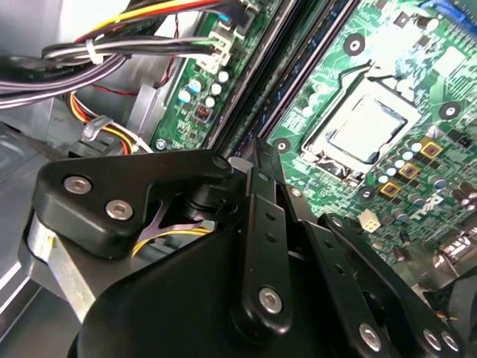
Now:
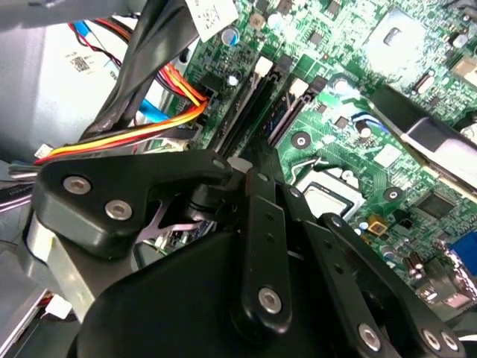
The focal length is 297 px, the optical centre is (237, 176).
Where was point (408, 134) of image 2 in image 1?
out of view
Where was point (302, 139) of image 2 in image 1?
[356, 43]
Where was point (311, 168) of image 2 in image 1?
[364, 77]
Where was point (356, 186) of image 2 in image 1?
[411, 100]
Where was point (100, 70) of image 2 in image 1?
out of view
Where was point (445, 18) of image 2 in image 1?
out of view
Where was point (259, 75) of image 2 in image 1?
out of view
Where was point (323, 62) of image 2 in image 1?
out of view
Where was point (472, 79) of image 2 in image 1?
out of view
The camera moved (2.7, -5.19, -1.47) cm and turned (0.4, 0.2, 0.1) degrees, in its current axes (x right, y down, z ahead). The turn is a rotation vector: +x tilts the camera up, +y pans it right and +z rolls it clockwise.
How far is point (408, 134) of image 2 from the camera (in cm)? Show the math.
Match in image 1: out of view, so can't triangulate
Depth ~ 10.6 cm
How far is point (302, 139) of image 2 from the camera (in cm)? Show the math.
Match in image 1: (356, 43)
Lens distortion: small
With the camera's turn undone = (356, 43) rotated by (-0.4, -0.2, -0.1) degrees = (354, 45)
Shift in y = 45 - 139 = -94 px
Pixels from centre = 45 - 176 = -131 px
Depth = (focal length * move down - pixels from centre * move ahead) / shift = (297 * (-5.19) - (-131) * (-1.47)) / (-94) = (-1541.43 - 192.57) / (-94) = -1734 / (-94) = 18.4 cm
